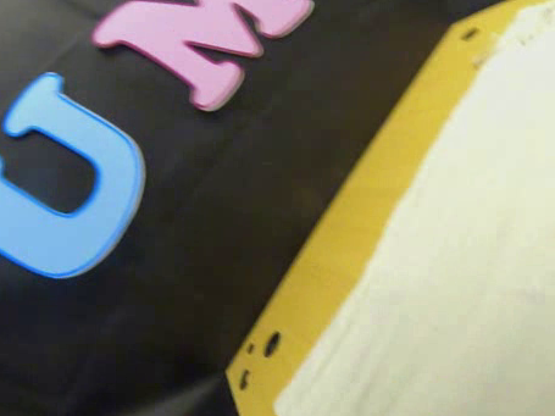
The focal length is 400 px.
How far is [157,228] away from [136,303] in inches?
6.42

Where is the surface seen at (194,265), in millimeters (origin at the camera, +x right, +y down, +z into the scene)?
(-159, 119, 722)

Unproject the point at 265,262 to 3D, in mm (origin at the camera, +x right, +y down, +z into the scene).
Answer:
(-26, 126, 789)

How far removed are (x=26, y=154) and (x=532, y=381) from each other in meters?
0.751

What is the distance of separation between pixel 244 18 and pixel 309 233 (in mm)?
517

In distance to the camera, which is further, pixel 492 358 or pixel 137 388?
pixel 137 388

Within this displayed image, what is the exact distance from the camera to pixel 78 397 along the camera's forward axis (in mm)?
624

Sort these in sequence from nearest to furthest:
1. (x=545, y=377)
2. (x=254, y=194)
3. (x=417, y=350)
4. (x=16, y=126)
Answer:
(x=545, y=377), (x=417, y=350), (x=16, y=126), (x=254, y=194)

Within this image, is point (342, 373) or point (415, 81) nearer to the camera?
point (342, 373)

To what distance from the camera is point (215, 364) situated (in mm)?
769

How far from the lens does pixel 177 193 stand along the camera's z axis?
0.690m

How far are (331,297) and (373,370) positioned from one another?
217 millimetres

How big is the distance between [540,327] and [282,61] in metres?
0.683

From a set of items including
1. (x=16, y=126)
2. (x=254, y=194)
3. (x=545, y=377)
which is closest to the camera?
(x=545, y=377)

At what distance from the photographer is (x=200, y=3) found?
2.061 ft

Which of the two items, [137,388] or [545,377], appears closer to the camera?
[545,377]

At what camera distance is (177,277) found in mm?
709

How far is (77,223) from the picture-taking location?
23.41 inches

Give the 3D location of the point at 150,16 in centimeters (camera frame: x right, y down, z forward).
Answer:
(-23.6, -39.7, 60.2)

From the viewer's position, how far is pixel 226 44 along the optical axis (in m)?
0.661

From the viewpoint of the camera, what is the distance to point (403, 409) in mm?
326

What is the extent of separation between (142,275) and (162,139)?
0.906ft

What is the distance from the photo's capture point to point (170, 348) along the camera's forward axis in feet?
2.350
